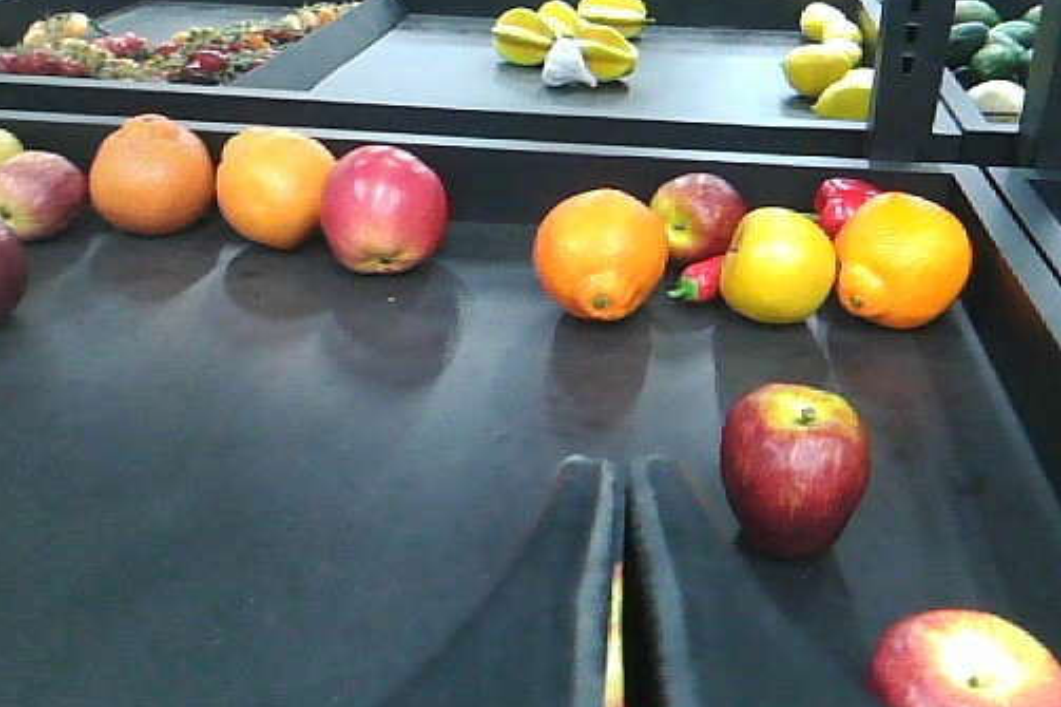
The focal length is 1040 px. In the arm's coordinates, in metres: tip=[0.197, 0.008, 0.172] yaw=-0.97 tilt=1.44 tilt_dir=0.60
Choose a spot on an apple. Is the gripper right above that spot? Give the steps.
Apple: at (792, 467)
Where the gripper would land: below the picture
Gap right in the picture ≈ 0.088 m
Gap up in the picture ≈ 0.298 m
Picture right, in the arm's axes = (cos(yaw), sin(yaw)) = (cos(-0.97), sin(-0.97)) = (0.565, -0.825)
Picture up, in the arm's axes = (-sin(yaw), cos(yaw)) = (0.825, 0.565)
Move = gap right * picture right + gap up * picture up = 0.088 * (0.565, -0.825) + 0.298 * (0.825, 0.565) = (0.296, 0.096) m
Target = tip + move = (0.197, 0.008) + (0.296, 0.096) = (0.493, 0.104) m
Distance to move = sqrt(0.296^2 + 0.096^2) = 0.311 m
Lined up (within 0.02 m)? 0.311 >= 0.02, so no
